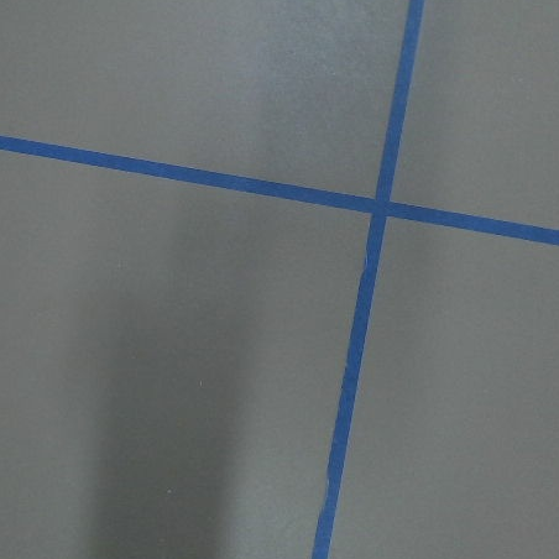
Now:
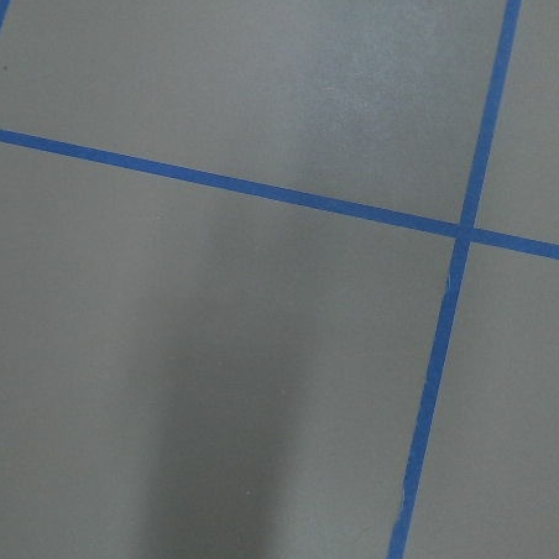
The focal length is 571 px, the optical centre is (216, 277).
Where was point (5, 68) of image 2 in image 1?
out of view
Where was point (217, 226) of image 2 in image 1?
[123, 212]
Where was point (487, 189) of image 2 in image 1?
[403, 161]
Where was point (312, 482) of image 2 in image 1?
[234, 476]
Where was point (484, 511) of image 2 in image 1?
[409, 493]
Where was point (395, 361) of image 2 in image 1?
[314, 345]
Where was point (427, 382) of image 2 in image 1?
[347, 365]
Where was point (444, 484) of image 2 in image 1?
[368, 468]
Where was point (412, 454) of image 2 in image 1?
[335, 440]
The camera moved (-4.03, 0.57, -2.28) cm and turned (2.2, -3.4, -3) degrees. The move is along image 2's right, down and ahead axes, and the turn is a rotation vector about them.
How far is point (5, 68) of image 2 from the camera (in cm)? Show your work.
In image 1: out of view, so can't triangulate
Depth ≈ 47.6 cm
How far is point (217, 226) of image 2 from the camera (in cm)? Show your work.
In image 1: (123, 212)
Lens distortion: small
With the camera's turn undone = (123, 212) rotated by (-2.2, 3.4, 3) degrees = (161, 231)
Shift in x = 161 − 217 = -56 px
Pixels from centre = 161 − 216 = -55 px
Depth = (focal length × move right − pixels from centre × move ahead) / shift = (571 × (-4.03) − (-55) × (-2.28)) / (-56) = (-2301.13 − 125.4) / (-56) = -2426.53 / (-56) = 43.3 cm
